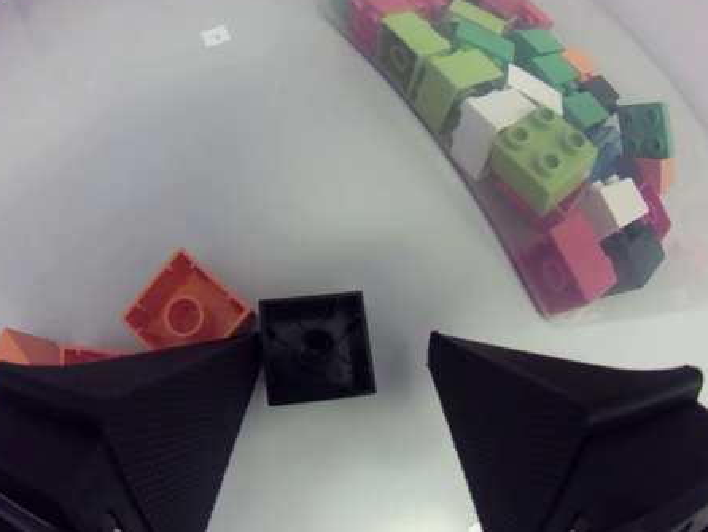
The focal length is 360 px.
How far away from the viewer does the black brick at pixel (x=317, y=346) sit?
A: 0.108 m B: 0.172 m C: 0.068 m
A
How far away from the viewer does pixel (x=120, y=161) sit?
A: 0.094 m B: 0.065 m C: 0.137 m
C
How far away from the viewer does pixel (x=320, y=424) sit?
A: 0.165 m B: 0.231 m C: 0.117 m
C
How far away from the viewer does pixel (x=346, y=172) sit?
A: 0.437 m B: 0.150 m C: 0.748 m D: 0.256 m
B
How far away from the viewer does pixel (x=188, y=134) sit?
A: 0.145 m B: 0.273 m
A
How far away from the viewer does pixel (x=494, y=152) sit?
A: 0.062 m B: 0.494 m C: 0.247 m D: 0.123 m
D
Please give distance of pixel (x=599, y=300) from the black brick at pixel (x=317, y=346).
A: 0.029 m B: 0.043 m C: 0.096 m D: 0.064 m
C
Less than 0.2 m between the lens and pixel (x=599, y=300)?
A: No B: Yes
B
